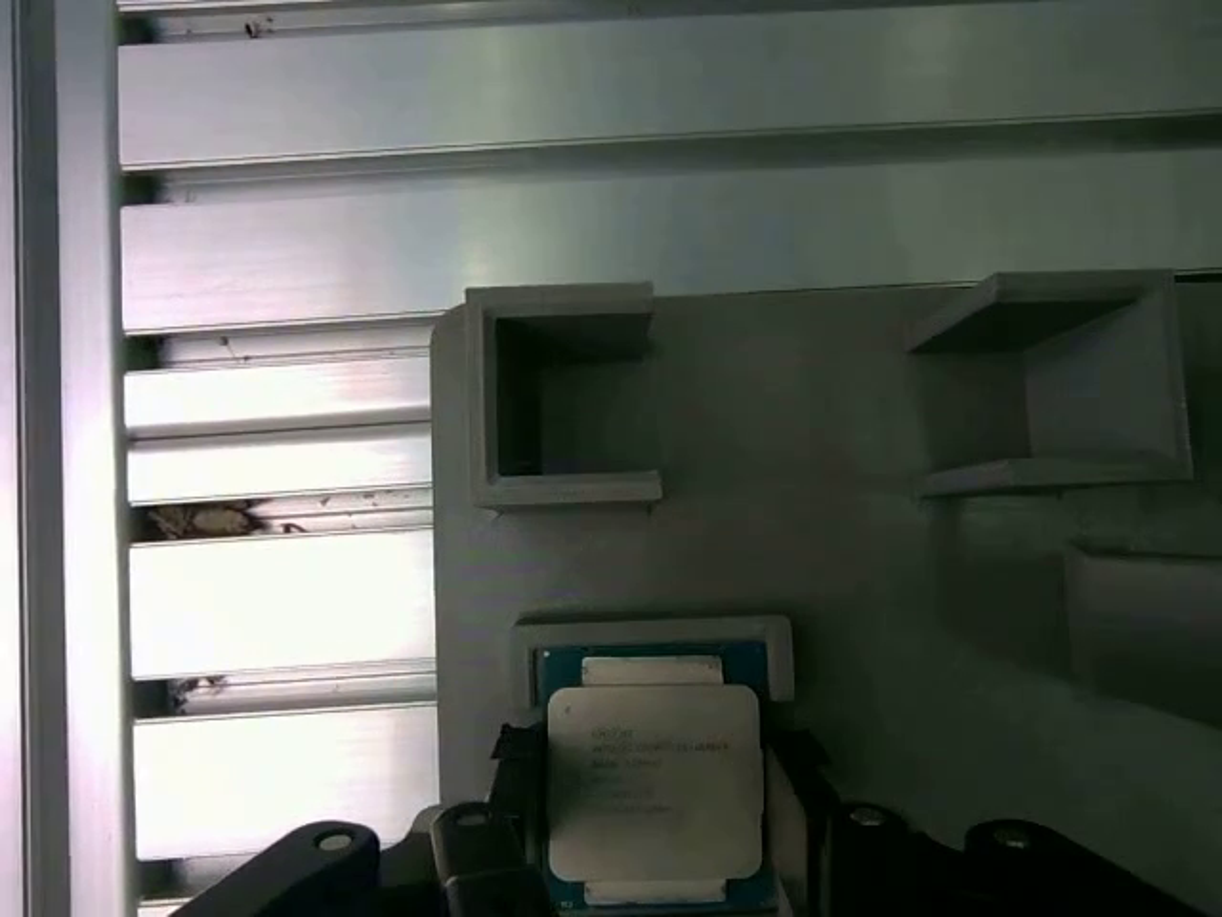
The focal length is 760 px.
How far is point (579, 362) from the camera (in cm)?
16.9
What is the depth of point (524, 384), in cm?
15.5
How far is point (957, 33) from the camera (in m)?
0.183
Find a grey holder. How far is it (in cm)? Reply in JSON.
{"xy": [1066, 358], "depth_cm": 15.5}
